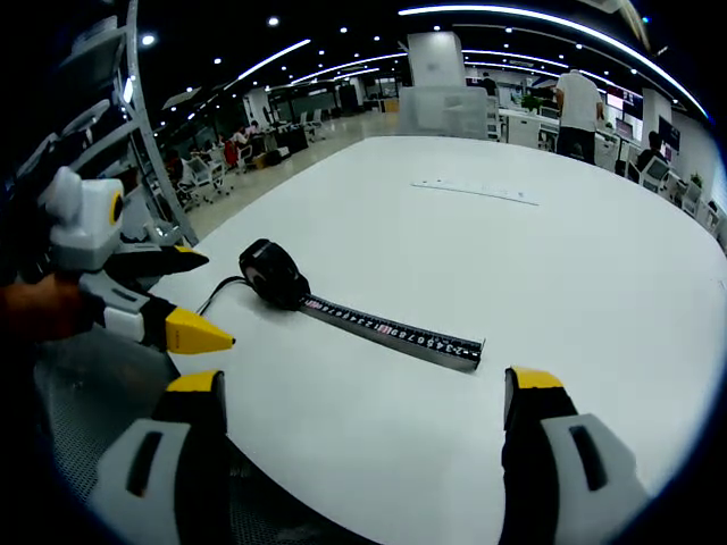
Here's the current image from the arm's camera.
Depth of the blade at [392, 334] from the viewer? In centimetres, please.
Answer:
The depth is 24.2 centimetres.
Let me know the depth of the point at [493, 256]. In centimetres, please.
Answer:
Around 32.0 centimetres.
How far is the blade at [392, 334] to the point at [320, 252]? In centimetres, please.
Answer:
About 20.5 centimetres.
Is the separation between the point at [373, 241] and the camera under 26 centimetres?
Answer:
No
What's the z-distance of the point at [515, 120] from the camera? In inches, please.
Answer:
Somewhere near 81.7 inches.
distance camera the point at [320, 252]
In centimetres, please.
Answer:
39.1 centimetres, roughly.
